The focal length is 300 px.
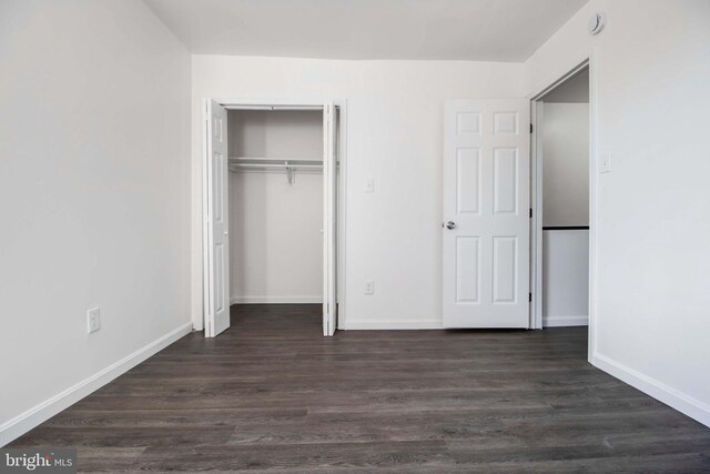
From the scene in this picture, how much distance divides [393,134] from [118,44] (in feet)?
6.84

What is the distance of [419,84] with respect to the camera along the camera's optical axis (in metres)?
2.82

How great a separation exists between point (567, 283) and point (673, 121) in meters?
1.74

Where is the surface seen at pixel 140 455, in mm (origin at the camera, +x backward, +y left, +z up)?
(-1232, 877, -892)

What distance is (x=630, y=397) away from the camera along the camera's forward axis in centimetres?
166

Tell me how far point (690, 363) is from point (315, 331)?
7.84 feet

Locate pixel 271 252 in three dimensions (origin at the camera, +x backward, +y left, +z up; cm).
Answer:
(-378, 105, -19)

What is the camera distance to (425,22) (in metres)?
2.30

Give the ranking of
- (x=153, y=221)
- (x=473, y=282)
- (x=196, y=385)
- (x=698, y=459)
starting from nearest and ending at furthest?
(x=698, y=459)
(x=196, y=385)
(x=153, y=221)
(x=473, y=282)

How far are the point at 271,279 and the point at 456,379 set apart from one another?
2.57 metres

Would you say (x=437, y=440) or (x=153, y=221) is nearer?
(x=437, y=440)

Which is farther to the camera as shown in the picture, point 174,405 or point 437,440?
point 174,405

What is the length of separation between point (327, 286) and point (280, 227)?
4.68 feet

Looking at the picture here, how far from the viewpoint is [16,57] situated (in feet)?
4.42

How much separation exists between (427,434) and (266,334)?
1708 mm

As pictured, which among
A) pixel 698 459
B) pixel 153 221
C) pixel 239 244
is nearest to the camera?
pixel 698 459

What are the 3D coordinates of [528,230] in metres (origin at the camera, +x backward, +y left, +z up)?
(-2.74, -1.58, 0.06)

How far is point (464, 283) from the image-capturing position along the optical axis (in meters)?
2.74

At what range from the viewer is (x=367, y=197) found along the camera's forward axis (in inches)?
111

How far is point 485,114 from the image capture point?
2686 mm

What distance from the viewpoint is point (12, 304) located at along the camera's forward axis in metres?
1.33

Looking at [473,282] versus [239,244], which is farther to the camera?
[239,244]

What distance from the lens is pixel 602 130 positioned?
6.44 feet
